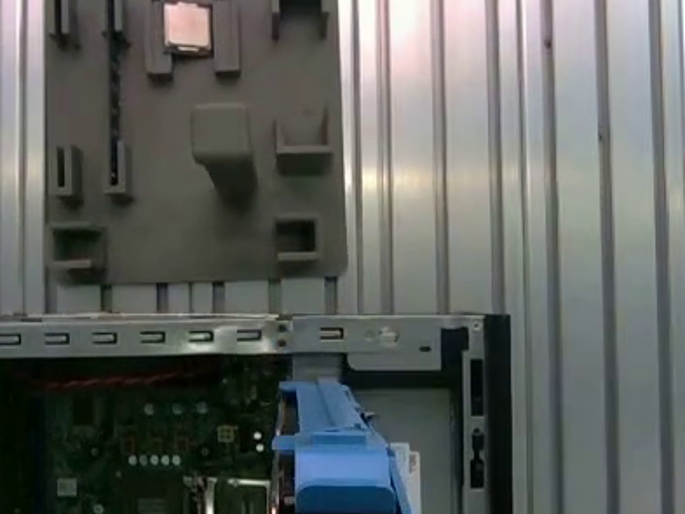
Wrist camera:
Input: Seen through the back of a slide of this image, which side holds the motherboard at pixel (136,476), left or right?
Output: Right
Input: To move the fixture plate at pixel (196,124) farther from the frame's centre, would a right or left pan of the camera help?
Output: Right
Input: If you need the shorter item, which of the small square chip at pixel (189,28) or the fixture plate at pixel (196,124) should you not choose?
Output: The fixture plate
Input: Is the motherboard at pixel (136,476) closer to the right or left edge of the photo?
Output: Left
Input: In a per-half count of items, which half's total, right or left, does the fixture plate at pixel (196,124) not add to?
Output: Right
